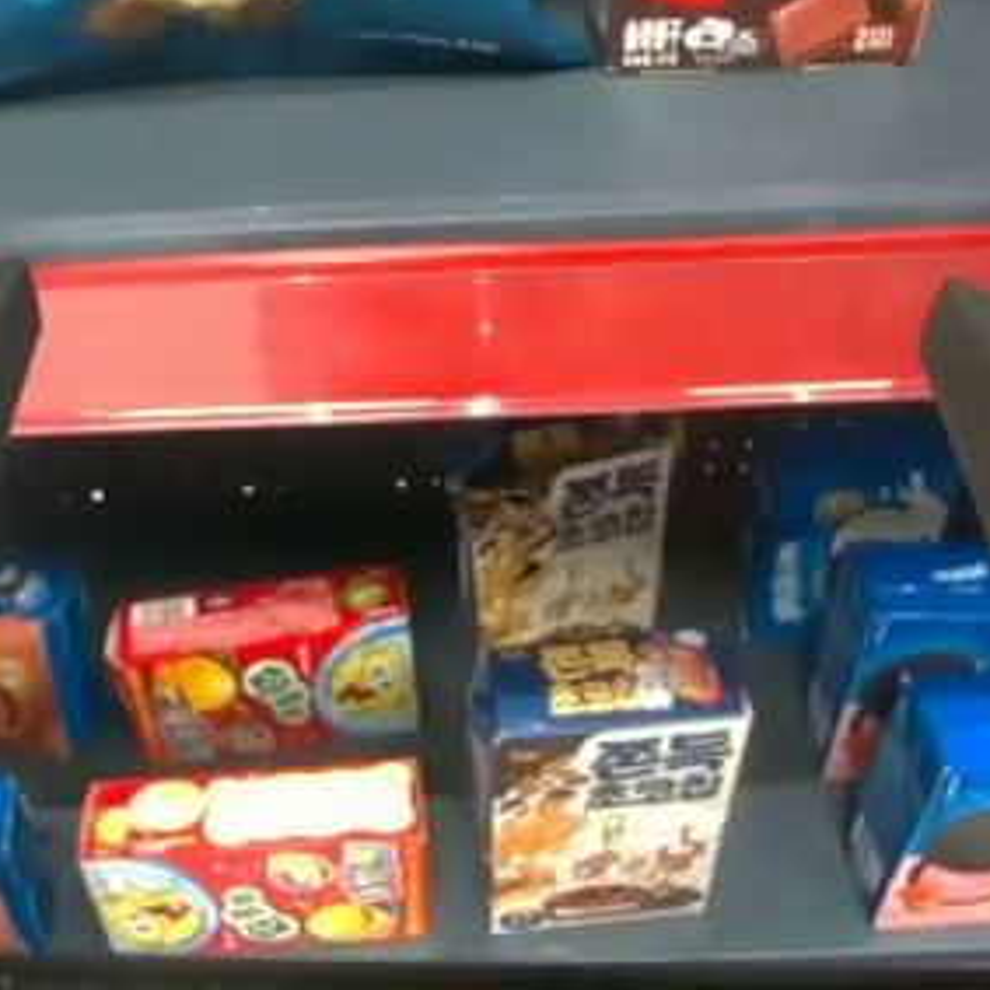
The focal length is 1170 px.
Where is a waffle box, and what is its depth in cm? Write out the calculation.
Pixel: (610, 711)
Opposite edges: (486, 791), (736, 768)
Apparent size = sqrt((736 - 486)^2 + (791 - 768)^2) = 251 px
Real size: about 10.6 cm
Distance = focal length * real size / apparent size = 1170 * 10.6 / 251 = 49.4 cm
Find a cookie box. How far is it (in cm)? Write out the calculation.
Pixel: (253, 862)
Opposite edges: (82, 873), (424, 849)
Apparent size = sqrt((424 - 82)^2 + (873 - 849)^2) = 343 px
Real size: about 15.0 cm
Distance = focal length * real size / apparent size = 1170 * 15.0 / 343 = 51.2 cm
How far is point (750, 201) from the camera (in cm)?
28.2
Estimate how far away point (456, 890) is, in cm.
56.4
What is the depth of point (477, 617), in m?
0.63
